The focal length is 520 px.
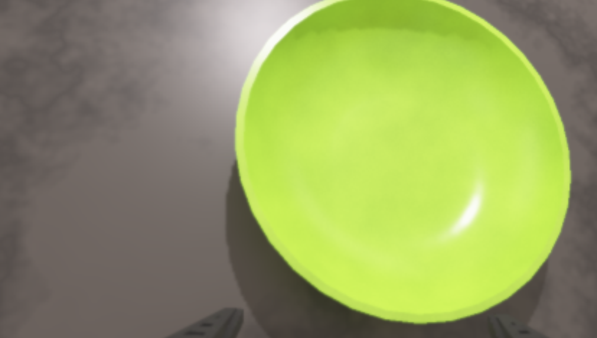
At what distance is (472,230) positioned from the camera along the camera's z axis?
230 millimetres

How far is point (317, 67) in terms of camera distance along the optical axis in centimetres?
23.8

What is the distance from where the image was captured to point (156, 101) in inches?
9.36

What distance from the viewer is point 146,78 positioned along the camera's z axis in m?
0.24

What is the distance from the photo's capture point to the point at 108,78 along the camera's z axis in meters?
0.24

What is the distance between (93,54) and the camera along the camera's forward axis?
0.24 metres

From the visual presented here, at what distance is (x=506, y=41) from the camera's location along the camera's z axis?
23.2cm

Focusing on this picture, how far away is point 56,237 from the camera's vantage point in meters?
0.22

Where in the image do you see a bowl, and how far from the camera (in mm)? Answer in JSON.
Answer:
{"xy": [403, 155], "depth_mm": 241}
